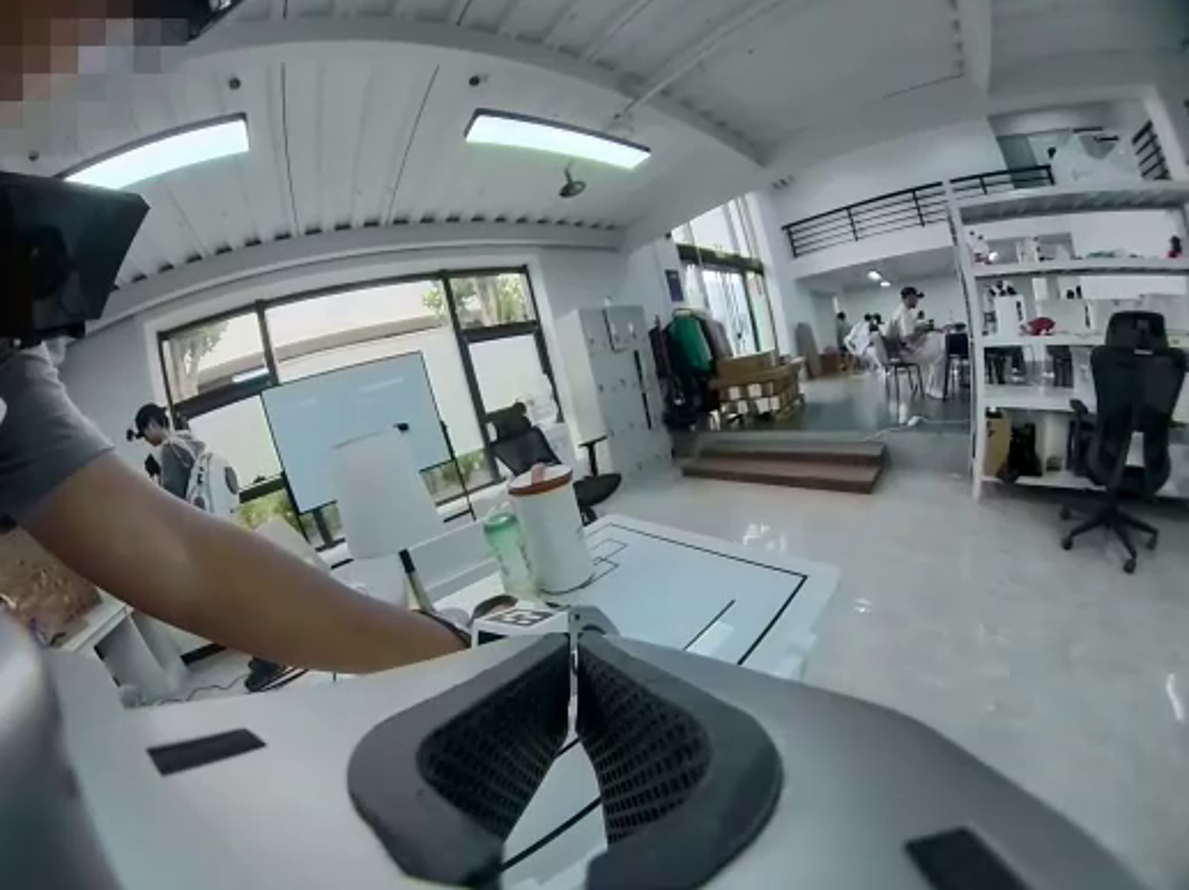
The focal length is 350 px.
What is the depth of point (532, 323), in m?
3.653
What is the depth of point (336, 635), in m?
0.253
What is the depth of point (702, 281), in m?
5.036
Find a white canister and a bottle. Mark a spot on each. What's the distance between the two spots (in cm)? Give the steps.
White canister: at (550, 530), depth ≈ 62.0 cm
Bottle: at (504, 557), depth ≈ 61.3 cm
Gap in the image plane ≈ 9.8 cm
Depth gap = 62.0 - 61.3 = 0.7 cm
Total distance = √(gap in the image plane² + depth gap²) = √(9.8² + 0.7²) = 9.8 cm
